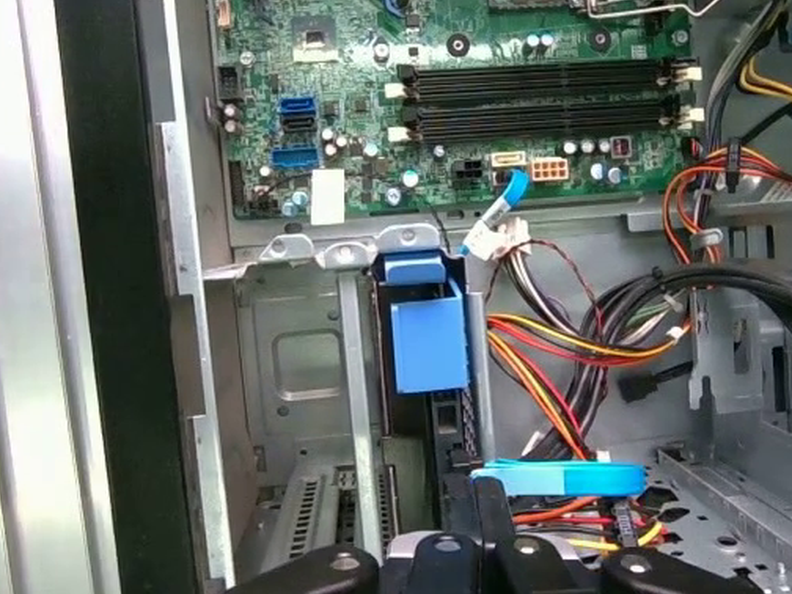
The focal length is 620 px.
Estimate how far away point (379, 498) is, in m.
0.185
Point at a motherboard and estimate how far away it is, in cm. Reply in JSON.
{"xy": [412, 54], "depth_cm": 31.5}
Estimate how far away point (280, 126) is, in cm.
30.9
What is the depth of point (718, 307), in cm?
29.4
